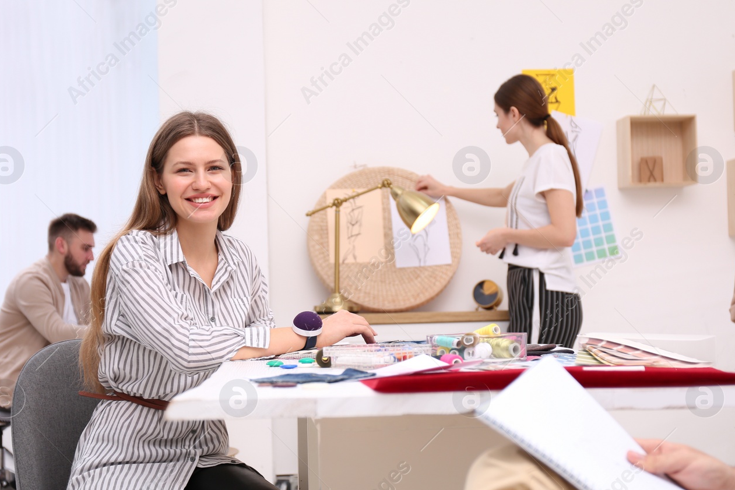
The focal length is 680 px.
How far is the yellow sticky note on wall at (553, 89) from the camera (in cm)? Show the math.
Edges: (521, 72), (573, 72)
Physical size: about 24.1 cm
Size in the image = 573 - 521 = 52 px
Distance = focal length * physical size / size in the image = 680 * 24.1 / 52 = 315.2 cm
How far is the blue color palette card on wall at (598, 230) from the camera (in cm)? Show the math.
Edges: (587, 189), (603, 259)
Physical size: about 33.5 cm
Size in the image = sqrt((603 - 587)^2 + (259 - 189)^2) = 72 px
Distance = focal length * physical size / size in the image = 680 * 33.5 / 72 = 316.4 cm
